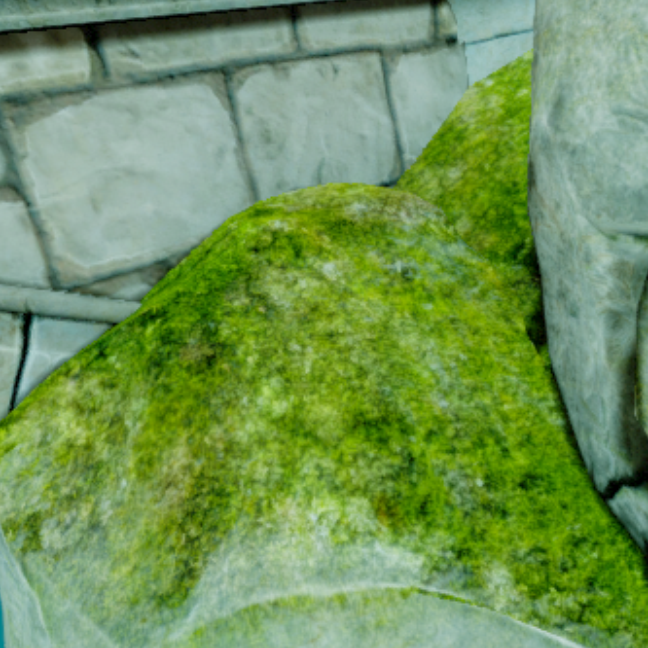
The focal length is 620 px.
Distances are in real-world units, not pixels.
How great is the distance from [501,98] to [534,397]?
5.57ft

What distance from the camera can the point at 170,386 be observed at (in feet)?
6.27

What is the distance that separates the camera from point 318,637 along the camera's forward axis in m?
1.60

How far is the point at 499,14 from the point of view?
2987mm

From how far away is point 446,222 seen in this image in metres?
2.43

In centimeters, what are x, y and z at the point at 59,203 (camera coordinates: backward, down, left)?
(-219, -43, 90)

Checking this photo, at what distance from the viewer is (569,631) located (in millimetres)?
1547

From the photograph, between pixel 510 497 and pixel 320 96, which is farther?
pixel 320 96

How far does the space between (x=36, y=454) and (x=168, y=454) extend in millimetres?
393

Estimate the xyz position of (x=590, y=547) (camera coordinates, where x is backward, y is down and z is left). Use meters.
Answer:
(-1.67, 0.59, -0.72)

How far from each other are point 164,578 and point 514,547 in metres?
0.90

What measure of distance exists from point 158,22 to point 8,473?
5.22 feet

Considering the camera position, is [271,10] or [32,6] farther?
[271,10]

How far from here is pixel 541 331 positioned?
2.17 meters

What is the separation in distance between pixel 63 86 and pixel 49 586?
154cm

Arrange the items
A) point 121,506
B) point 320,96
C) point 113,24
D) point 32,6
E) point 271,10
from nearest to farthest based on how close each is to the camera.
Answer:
point 121,506 < point 32,6 < point 113,24 < point 271,10 < point 320,96

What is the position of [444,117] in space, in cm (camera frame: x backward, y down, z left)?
(-307, -107, -63)

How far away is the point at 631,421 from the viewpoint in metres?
1.52

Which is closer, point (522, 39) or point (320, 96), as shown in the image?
point (320, 96)

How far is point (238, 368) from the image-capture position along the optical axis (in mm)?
1924

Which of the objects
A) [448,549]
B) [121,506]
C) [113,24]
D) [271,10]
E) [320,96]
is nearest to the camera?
[448,549]

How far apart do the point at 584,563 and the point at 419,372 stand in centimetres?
69

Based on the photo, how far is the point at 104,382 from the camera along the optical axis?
1944 mm
